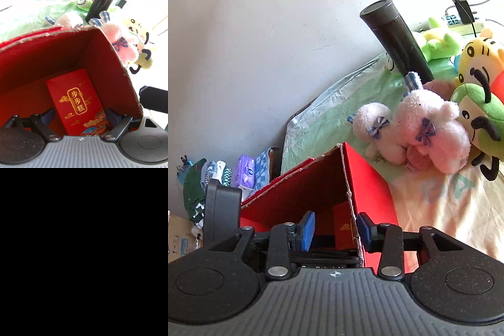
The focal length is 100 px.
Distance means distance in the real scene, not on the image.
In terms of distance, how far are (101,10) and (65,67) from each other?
23.9cm

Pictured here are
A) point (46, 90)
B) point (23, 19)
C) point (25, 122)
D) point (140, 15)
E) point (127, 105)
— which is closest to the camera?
point (25, 122)

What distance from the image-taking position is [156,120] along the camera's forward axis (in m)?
0.300

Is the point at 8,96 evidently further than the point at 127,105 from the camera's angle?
Yes

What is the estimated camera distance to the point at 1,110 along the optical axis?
0.150m

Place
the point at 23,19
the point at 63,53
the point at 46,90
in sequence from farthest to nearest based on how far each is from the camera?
the point at 23,19
the point at 46,90
the point at 63,53

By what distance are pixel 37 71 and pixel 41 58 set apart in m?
0.040

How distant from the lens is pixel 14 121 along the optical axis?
0.236ft

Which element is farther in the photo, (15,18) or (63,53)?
(15,18)

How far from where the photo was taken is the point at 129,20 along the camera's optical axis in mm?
263

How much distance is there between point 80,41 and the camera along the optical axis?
13.8cm

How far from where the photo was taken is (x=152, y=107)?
110 mm

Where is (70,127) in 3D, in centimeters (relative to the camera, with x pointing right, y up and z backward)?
(-2.4, -7.6, -15.6)

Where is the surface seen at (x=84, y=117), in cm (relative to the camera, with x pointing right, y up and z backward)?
(0.1, -6.1, -16.9)

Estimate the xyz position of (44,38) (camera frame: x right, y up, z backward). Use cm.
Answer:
(-4.8, 5.6, -10.0)

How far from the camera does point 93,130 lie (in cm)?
16.4

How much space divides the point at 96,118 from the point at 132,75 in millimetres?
222

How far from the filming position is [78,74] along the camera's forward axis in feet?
0.619

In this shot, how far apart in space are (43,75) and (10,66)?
91 mm

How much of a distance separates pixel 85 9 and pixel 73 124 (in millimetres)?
389

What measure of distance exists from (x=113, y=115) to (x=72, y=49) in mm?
120

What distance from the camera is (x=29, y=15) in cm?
24.2

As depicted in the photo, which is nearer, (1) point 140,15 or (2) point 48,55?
(2) point 48,55
